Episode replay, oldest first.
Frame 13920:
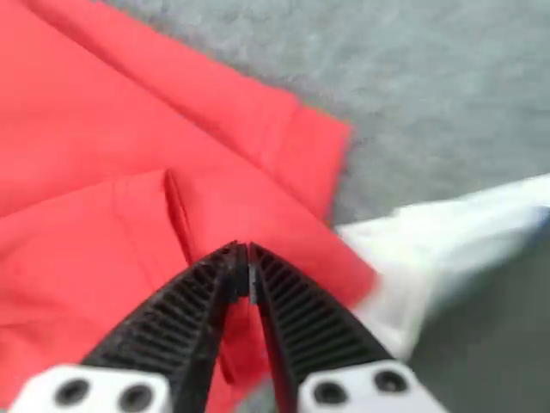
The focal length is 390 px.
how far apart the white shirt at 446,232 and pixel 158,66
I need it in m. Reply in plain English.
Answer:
The direct distance between the white shirt at 446,232 and pixel 158,66 works out to 0.127 m.
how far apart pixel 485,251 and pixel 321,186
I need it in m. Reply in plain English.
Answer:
Going straight from pixel 485,251 to pixel 321,186 covers 0.073 m.
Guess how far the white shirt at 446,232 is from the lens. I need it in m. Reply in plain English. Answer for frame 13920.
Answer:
The camera sees the white shirt at 446,232 at a depth of 0.157 m.
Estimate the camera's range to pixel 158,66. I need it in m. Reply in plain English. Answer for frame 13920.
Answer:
The picture puts pixel 158,66 at a depth of 0.138 m.
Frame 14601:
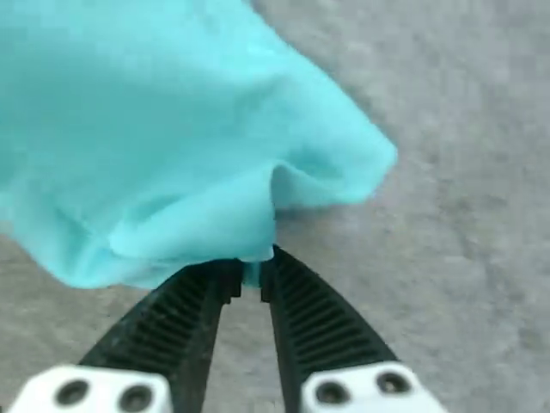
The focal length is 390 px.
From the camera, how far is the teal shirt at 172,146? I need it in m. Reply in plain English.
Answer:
The estimated depth of the teal shirt at 172,146 from the camera is 0.118 m.
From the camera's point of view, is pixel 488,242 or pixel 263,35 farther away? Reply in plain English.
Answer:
Measured from the camera, the farther of pixel 263,35 and pixel 488,242 is pixel 488,242.
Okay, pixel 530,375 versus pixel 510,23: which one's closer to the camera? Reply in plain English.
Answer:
Of pixel 530,375 and pixel 510,23, the camera is closer to pixel 510,23.
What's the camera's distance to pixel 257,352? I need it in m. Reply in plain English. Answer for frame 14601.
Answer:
Measured from the camera, pixel 257,352 is 0.156 m away.
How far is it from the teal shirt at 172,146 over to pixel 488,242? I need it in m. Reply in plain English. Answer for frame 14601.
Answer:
Taking depth into account, the teal shirt at 172,146 and pixel 488,242 are 0.107 m apart.
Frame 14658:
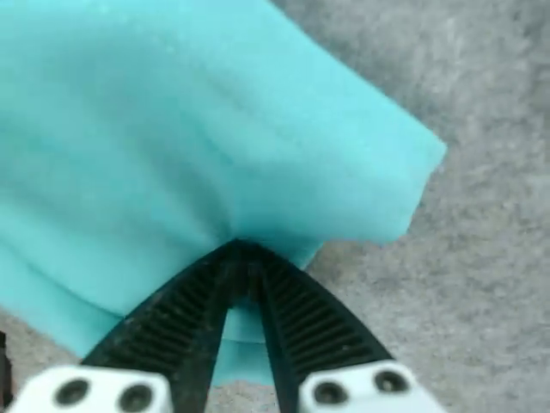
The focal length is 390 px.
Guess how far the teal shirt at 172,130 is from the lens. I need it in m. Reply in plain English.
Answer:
The teal shirt at 172,130 sits 0.101 m from the camera.
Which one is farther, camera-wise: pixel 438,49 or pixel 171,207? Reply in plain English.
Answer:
In terms of distance to the camera, between pixel 438,49 and pixel 171,207 the larger belongs to pixel 171,207.
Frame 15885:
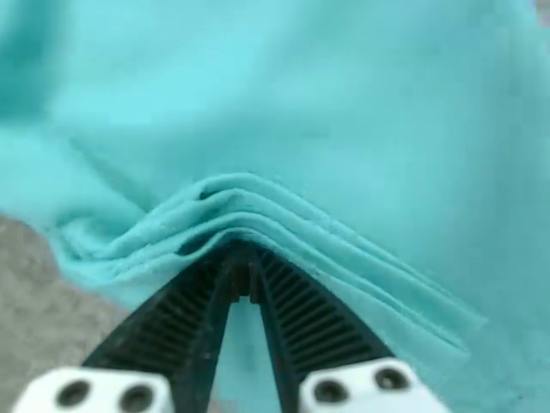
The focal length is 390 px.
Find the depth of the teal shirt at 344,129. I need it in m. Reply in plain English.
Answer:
The camera sees the teal shirt at 344,129 at a depth of 0.112 m.
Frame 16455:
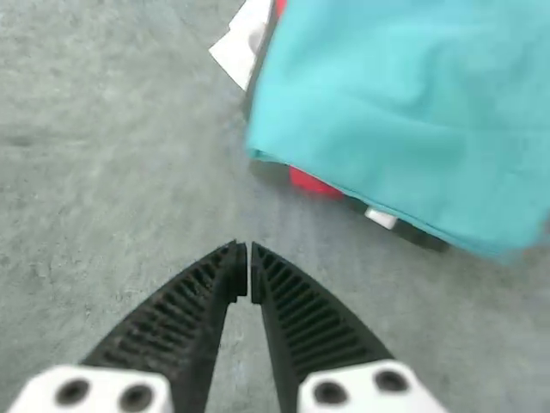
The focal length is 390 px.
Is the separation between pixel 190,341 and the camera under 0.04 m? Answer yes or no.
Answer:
no
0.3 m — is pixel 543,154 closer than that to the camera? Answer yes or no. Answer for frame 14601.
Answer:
yes
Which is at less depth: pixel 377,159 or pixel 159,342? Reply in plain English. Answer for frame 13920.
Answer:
Comparing pixel 377,159 and pixel 159,342, the smaller distance from the camera belongs to pixel 159,342.
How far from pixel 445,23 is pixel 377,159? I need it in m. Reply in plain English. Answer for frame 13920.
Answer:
As the crow flies, pixel 377,159 to pixel 445,23 is 0.053 m.
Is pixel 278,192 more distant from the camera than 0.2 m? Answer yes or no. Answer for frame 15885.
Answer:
no
